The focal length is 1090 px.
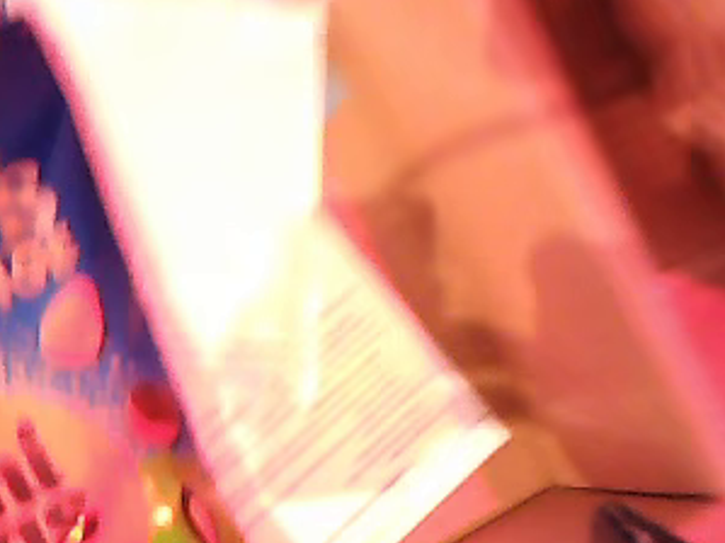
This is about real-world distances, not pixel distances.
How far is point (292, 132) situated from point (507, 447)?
9.3 centimetres

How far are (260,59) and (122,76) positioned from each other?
0.034 metres

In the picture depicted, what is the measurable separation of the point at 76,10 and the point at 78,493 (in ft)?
0.367

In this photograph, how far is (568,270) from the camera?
0.764 ft

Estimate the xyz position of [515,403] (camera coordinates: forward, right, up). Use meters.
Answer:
(0.269, 0.036, -0.032)

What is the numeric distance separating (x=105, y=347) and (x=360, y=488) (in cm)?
7.2

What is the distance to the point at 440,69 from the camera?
0.239 m

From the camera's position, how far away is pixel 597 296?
229 millimetres

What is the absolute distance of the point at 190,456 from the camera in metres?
0.226

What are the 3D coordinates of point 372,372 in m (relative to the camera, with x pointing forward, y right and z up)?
(0.264, 0.002, -0.024)

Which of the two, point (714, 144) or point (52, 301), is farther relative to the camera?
point (714, 144)

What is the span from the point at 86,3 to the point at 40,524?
120mm

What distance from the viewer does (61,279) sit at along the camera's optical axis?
0.738 feet

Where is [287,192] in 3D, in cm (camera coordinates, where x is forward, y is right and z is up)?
(26.2, -1.8, 1.9)

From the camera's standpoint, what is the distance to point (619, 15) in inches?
11.93

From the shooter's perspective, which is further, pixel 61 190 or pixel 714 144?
pixel 714 144

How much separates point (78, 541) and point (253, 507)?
0.049m

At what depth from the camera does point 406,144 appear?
0.855 ft

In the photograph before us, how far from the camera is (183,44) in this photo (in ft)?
0.850

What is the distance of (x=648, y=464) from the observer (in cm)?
24.0
